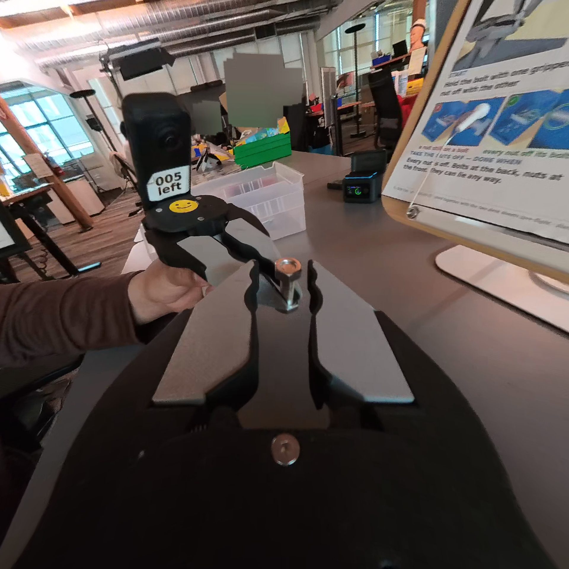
direct distance the point at <455, 46>–the point at <247, 181> (m): 0.43
direct distance the point at <181, 115>–the point at <68, 26> (m): 6.59
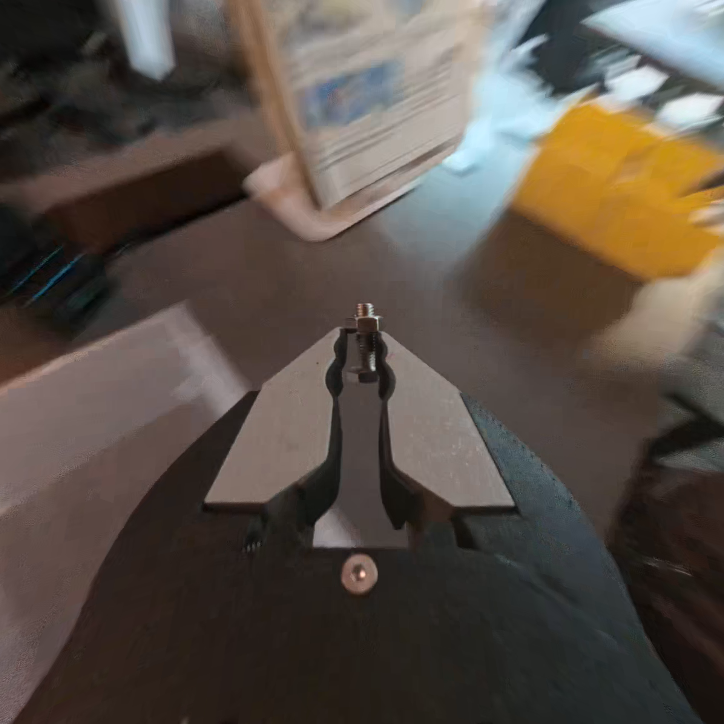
direct distance the point at <281, 200>–the point at <322, 19> (m): 0.21
direct distance the point at <51, 86>–the point at <361, 693> (m): 2.43
